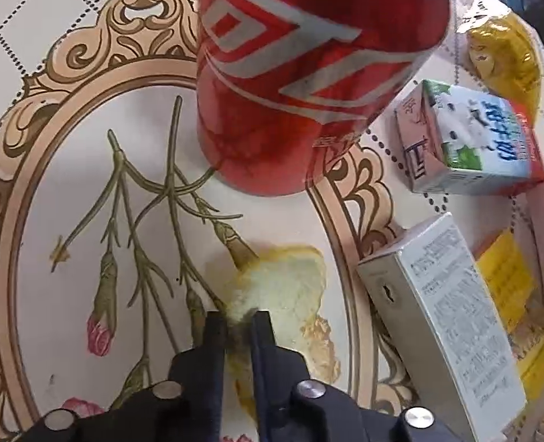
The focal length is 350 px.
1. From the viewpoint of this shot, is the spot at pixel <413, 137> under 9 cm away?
No
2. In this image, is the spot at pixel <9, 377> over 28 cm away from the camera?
No
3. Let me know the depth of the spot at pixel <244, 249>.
Roughly 15 cm
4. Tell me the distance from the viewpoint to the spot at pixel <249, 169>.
Roughly 13 cm
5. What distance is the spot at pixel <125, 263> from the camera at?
Roughly 14 cm
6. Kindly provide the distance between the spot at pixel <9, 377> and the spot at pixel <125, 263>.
Roughly 8 cm
